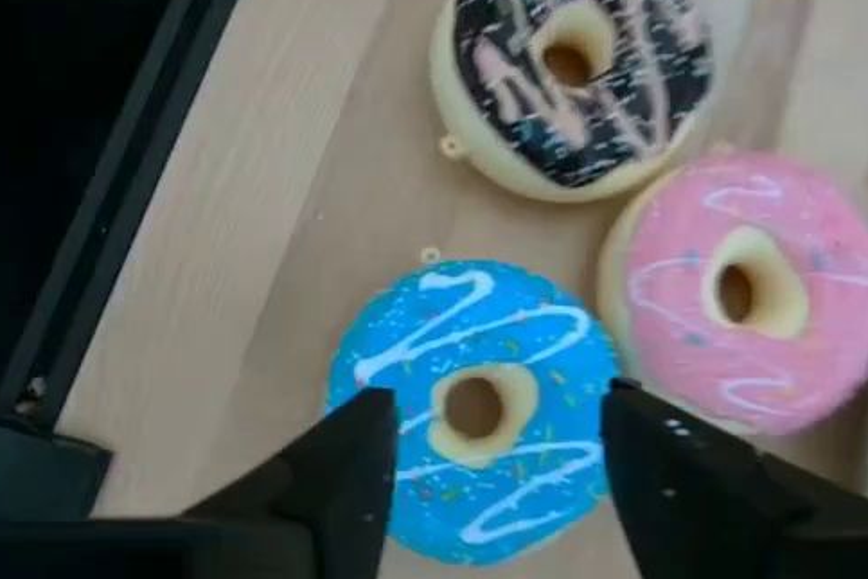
Before approaching the pink frosted donut seen at [746, 220], the arm must first move 0.071 metres right and 0.021 metres up.
The horizontal and vertical correction to target the tiny blue donut seen at [473, 319] is 0.004 metres left and 0.003 metres up.
Only counting the approach direction, the pink frosted donut seen at [746, 220] is forward of the fingertip plane by 0.059 metres.
